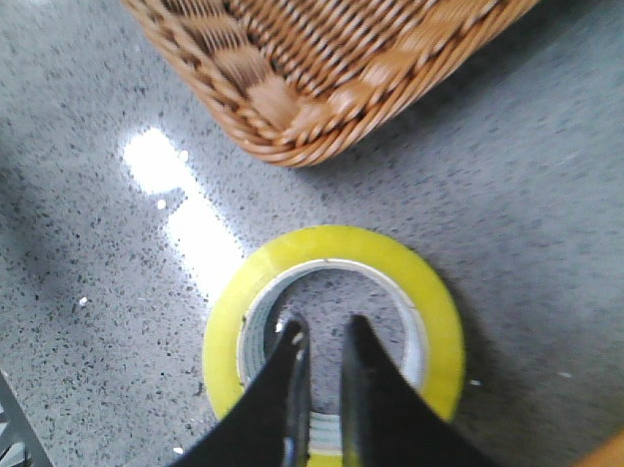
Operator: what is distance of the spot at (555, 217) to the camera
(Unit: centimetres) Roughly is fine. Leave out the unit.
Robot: 25
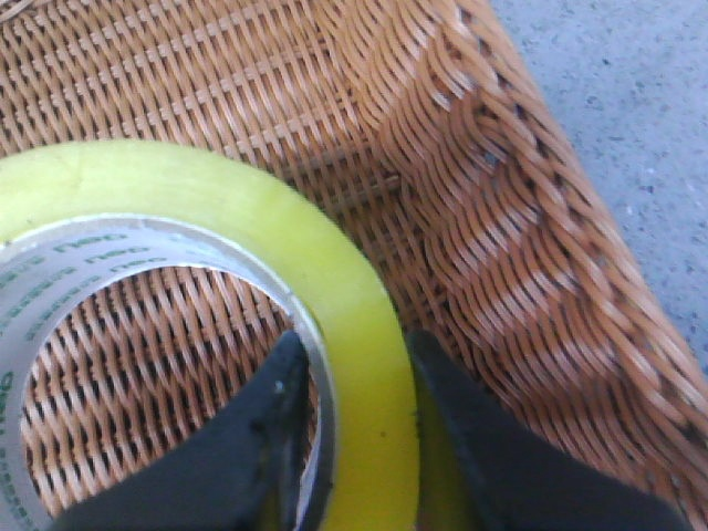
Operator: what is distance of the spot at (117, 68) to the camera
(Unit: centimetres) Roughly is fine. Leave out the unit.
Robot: 21
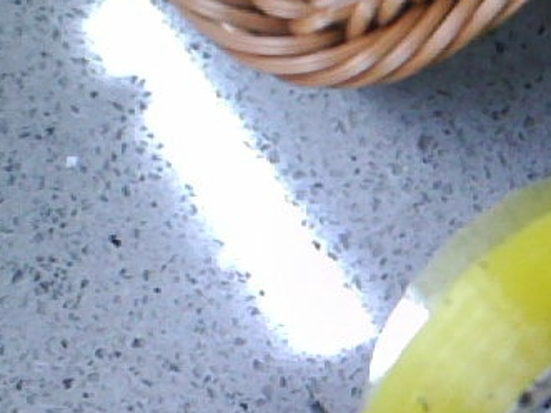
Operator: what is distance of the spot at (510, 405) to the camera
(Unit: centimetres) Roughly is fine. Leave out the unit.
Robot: 8
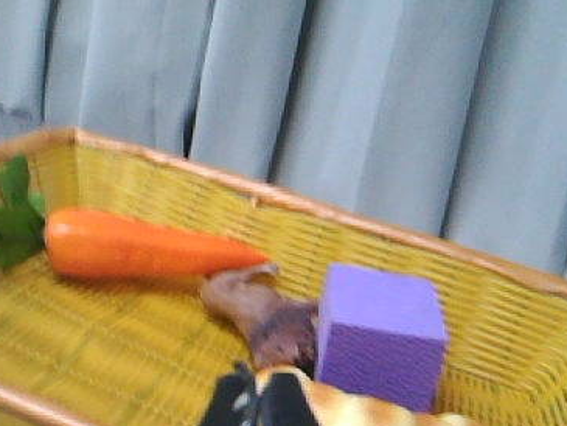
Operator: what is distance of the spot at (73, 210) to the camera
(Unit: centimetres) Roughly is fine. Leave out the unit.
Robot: 46
